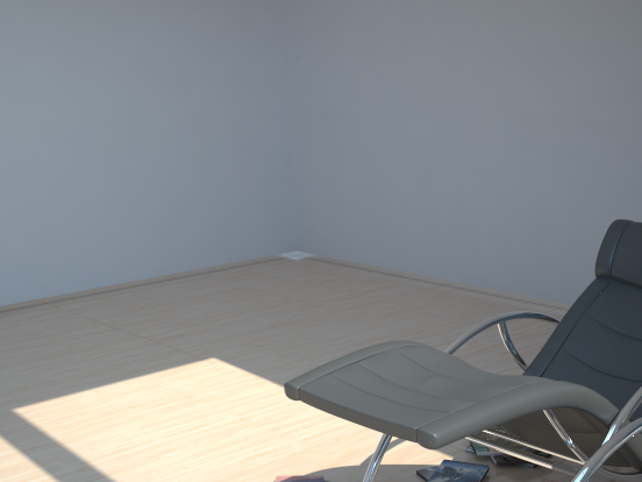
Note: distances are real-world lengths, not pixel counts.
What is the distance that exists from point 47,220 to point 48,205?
0.11 meters

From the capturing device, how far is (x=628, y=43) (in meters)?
6.14

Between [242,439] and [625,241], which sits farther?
[242,439]

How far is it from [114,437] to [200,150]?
143 inches

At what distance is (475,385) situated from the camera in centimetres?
308

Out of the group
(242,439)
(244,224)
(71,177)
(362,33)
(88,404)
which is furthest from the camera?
(244,224)

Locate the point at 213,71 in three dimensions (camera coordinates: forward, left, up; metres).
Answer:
(7.92, 0.83, 1.31)

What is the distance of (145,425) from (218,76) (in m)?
3.80

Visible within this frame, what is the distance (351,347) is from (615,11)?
2.56 m

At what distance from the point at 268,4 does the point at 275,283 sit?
89.7 inches

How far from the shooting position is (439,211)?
7.45 metres

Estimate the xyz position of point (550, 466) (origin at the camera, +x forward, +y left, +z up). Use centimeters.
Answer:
(319, -70, -68)

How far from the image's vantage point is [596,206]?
21.2 feet

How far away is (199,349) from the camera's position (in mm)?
6005

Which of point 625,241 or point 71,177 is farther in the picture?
point 71,177

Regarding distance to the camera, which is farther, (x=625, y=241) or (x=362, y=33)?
(x=362, y=33)

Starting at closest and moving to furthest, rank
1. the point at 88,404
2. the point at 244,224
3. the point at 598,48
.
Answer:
1. the point at 88,404
2. the point at 598,48
3. the point at 244,224

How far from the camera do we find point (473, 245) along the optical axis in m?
7.25

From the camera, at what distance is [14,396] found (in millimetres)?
5243

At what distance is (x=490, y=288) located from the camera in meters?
7.20

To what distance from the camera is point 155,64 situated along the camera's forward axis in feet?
24.8

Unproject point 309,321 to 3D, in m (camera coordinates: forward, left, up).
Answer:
(6.57, 0.07, -0.51)

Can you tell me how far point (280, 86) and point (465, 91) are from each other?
1862mm
